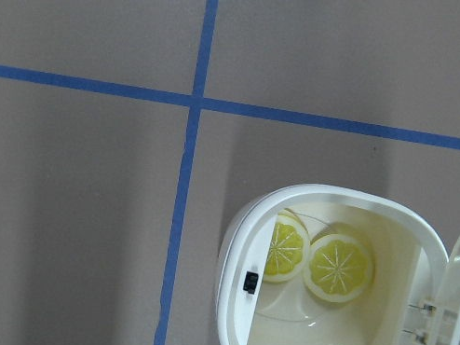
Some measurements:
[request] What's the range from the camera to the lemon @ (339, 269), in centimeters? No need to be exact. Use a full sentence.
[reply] In this image, the depth of the lemon @ (339, 269) is roughly 37 cm.
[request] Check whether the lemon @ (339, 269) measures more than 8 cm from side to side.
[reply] no
